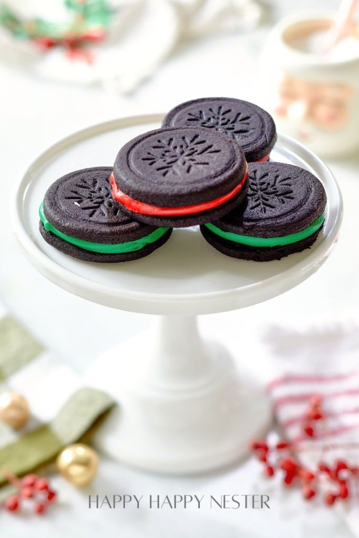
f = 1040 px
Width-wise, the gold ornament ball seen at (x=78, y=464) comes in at 0.020m.
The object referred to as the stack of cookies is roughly 0.122m long.
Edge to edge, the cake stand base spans 0.096m.
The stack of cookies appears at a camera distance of 0.441m.
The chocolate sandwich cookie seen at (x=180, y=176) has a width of 0.059m.
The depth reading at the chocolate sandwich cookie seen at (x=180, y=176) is 0.450m.
